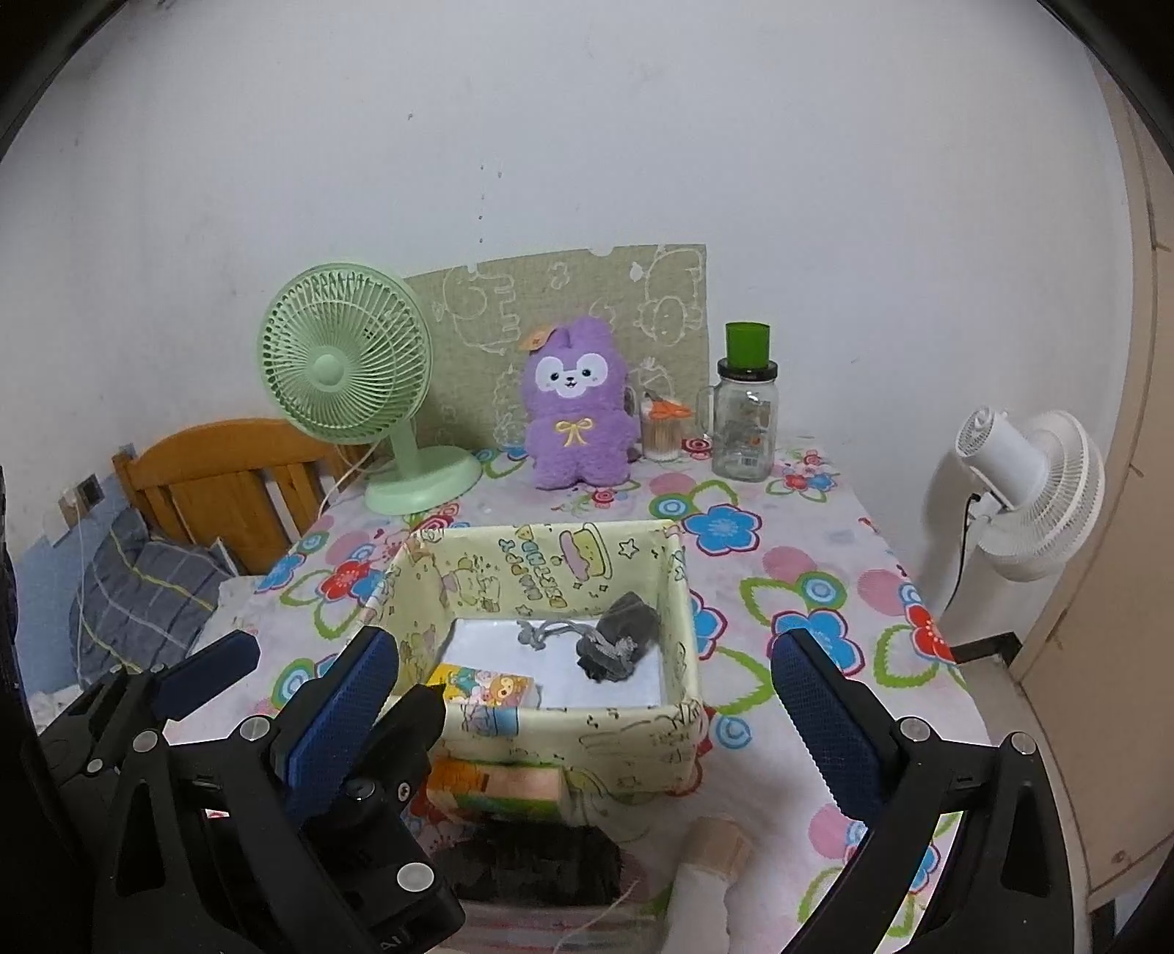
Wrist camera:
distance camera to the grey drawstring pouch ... 0.280 m.
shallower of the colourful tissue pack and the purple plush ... The colourful tissue pack.
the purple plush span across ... 0.128 m.
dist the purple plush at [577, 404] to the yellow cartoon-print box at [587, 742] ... 0.409 m.
